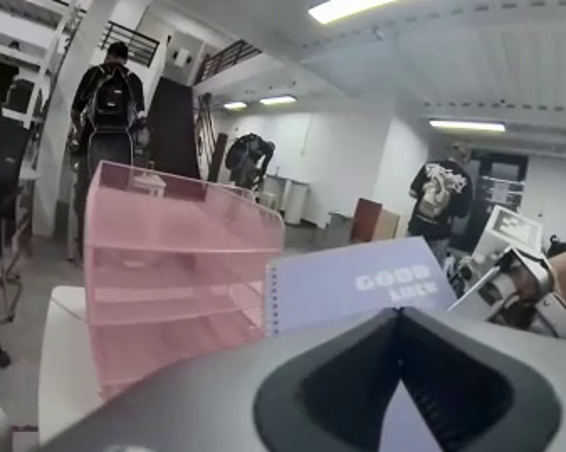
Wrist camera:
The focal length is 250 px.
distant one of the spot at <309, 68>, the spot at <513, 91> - The spot at <309, 68>
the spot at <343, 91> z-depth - 3.72m
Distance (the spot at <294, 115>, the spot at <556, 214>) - 5.50m
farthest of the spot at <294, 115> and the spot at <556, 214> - The spot at <294, 115>
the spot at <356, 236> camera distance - 3.54m
